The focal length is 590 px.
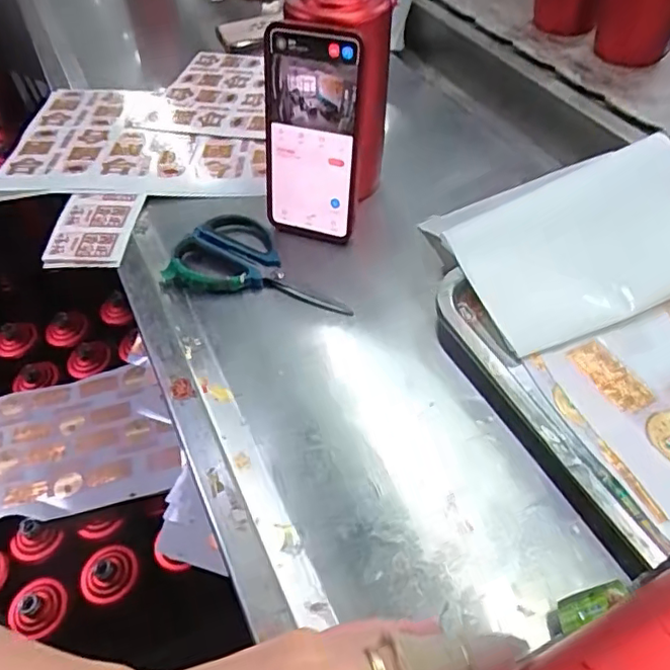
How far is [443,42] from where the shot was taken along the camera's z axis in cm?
80.5

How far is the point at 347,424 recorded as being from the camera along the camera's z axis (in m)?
0.400

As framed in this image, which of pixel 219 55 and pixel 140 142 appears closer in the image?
pixel 140 142

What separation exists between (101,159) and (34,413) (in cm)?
47.1

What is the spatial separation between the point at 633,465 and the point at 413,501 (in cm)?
14.2

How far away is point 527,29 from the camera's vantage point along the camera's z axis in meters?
0.738

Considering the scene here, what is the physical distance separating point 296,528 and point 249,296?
20.2 cm

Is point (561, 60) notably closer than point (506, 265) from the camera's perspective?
No

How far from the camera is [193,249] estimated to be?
51.5cm

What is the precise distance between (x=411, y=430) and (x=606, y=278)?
19.5 centimetres

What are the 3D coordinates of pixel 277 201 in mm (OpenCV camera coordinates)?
(-51, -118, 518)

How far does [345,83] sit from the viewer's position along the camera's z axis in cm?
44.8

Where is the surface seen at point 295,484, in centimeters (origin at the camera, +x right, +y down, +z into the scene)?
(-2.6, 9.6, 37.6)

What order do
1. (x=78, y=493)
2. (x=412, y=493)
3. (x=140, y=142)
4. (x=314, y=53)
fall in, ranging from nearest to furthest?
(x=412, y=493), (x=314, y=53), (x=140, y=142), (x=78, y=493)

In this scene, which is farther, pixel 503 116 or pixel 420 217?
pixel 503 116

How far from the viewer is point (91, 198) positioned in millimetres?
566

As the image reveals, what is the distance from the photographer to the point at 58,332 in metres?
1.021

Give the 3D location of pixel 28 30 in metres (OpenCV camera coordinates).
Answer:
(-0.603, -0.599, 1.153)

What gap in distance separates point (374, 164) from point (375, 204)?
3.7 centimetres

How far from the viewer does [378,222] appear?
540 mm

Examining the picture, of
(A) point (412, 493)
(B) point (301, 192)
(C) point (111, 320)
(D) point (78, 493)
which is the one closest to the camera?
(A) point (412, 493)

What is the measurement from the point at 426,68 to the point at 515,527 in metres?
0.659

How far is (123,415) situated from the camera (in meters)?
0.882
